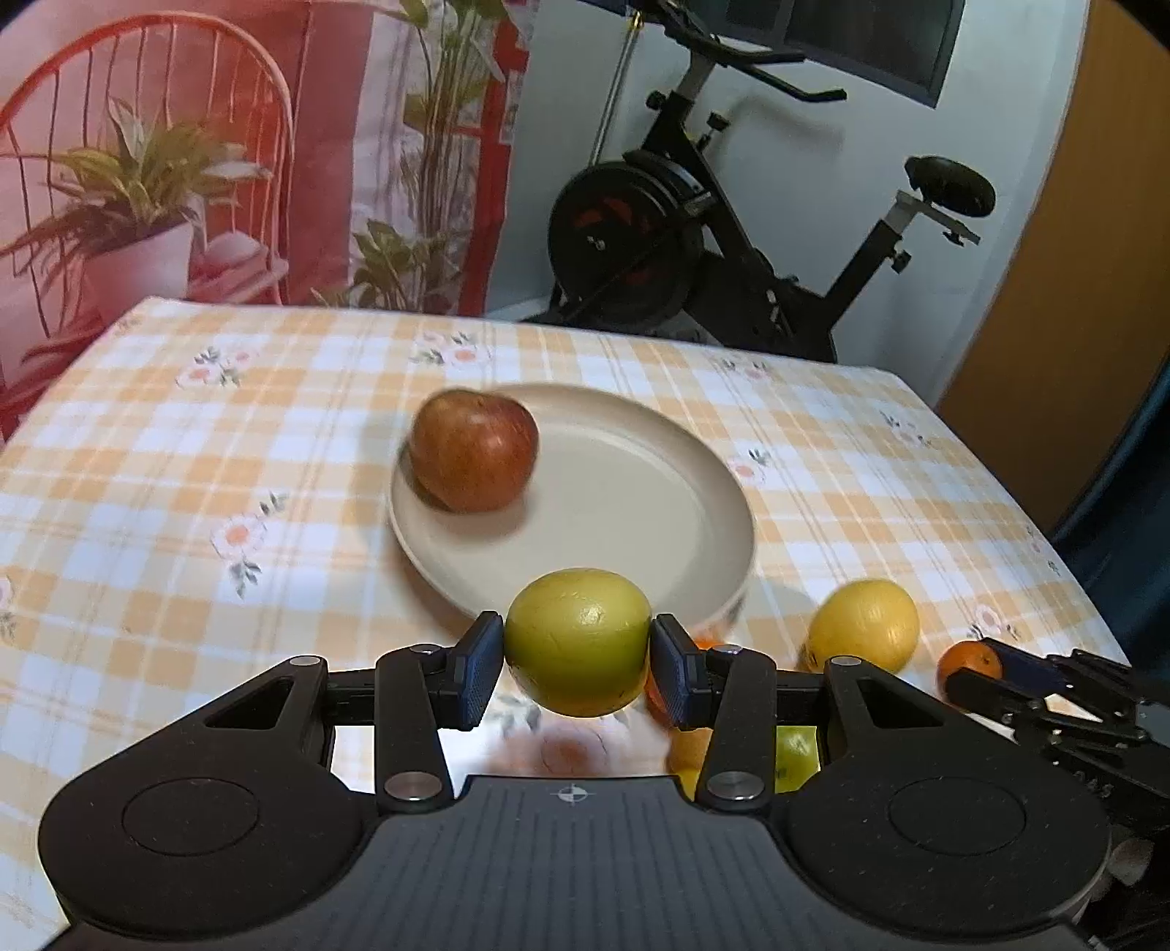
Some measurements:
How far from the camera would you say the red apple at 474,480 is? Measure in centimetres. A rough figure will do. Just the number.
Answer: 26
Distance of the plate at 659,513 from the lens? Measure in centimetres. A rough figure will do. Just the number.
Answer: 32
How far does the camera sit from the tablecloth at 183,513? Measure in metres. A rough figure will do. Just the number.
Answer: 0.25
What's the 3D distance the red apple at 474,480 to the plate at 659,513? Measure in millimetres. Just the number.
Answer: 115
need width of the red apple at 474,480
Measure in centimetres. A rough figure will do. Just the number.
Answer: 7
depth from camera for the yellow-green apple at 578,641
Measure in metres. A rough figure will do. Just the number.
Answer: 0.14
